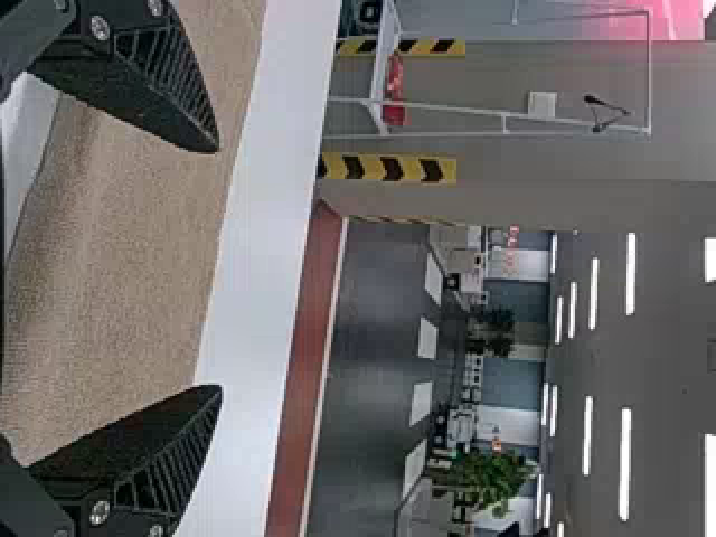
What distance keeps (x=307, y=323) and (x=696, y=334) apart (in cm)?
331.8

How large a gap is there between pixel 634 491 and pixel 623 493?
0.766ft

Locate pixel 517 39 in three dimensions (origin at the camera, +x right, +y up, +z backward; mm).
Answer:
(781, 1119, -2284)

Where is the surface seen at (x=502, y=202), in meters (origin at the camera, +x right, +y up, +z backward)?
(0.755, 0.344, -2.466)

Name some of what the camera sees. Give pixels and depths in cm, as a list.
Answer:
- towel (130, 247): 32.7 cm

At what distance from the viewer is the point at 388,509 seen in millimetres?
5330

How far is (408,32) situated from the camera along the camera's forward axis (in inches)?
97.38

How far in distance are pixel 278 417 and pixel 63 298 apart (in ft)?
1.073

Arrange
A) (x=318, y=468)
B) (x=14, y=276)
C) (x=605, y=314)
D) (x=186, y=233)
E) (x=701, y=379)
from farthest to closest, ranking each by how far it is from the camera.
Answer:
1. (x=605, y=314)
2. (x=701, y=379)
3. (x=318, y=468)
4. (x=186, y=233)
5. (x=14, y=276)

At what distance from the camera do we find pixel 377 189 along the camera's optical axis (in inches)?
99.58

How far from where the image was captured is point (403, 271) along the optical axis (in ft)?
17.081

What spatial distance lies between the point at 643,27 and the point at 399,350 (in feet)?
12.483

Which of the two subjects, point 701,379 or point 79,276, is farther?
point 701,379

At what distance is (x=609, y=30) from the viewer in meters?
2.229

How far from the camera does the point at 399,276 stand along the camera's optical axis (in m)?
4.974

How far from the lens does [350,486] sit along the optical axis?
151.11 inches

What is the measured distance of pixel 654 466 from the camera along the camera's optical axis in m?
4.593

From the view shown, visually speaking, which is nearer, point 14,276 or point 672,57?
point 14,276
